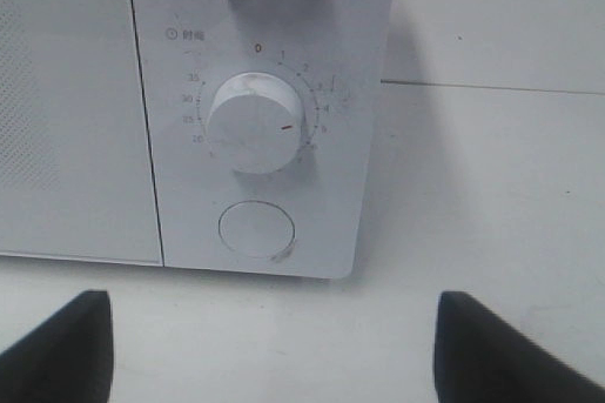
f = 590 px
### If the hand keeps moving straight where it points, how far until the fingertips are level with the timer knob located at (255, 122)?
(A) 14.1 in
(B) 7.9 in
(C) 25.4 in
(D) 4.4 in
D

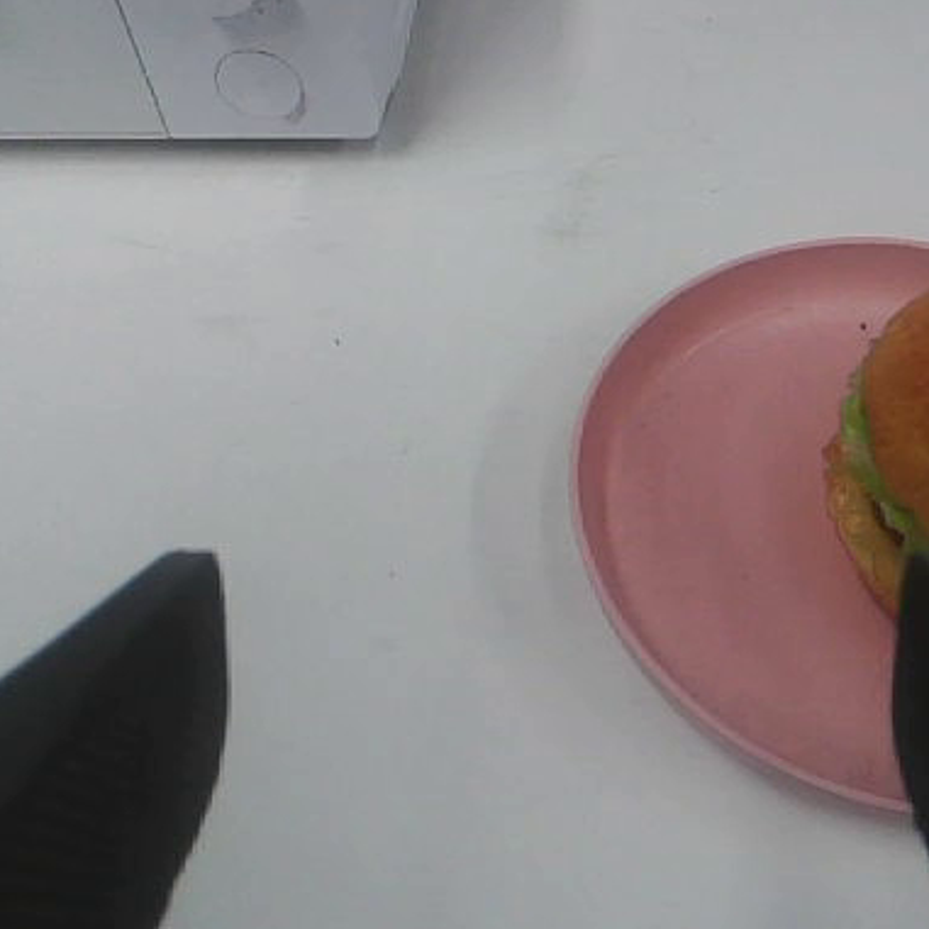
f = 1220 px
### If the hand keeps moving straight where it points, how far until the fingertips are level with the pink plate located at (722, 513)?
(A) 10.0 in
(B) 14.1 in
A

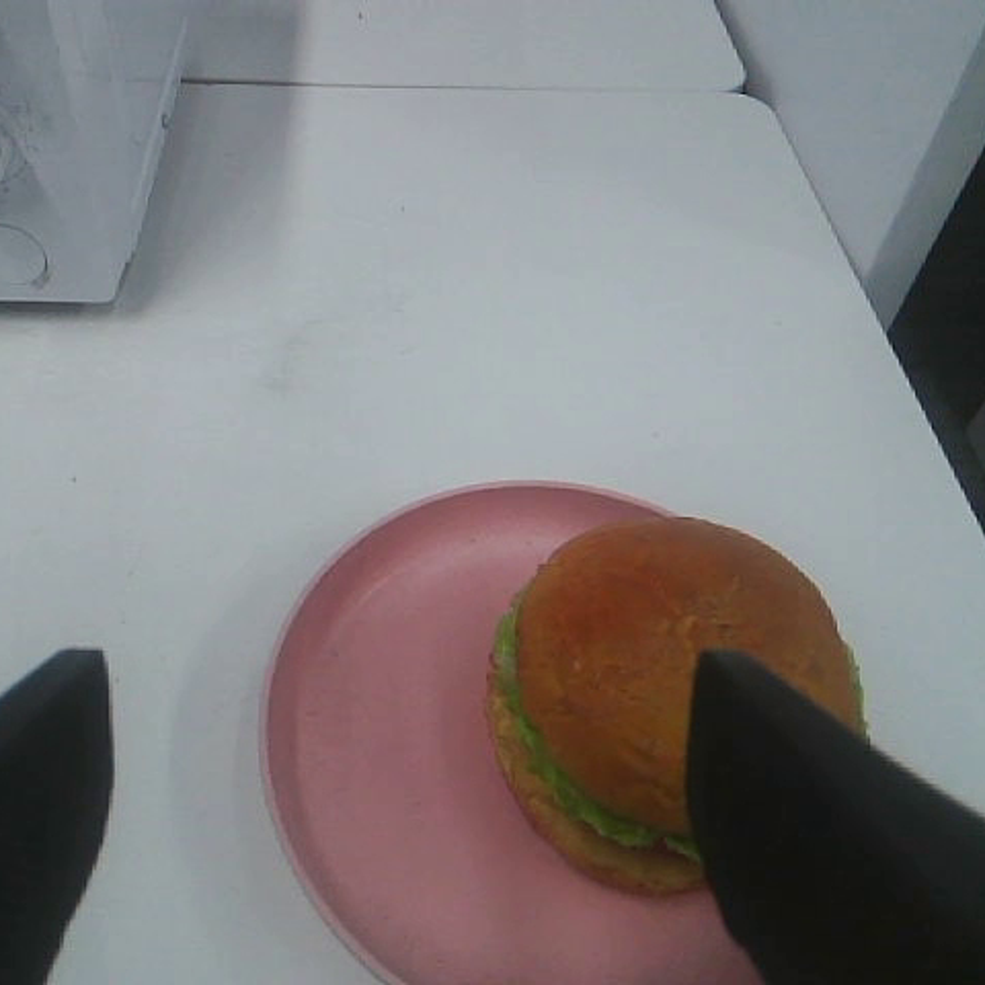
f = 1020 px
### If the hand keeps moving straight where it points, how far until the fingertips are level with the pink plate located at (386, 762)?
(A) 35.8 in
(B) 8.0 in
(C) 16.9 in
B

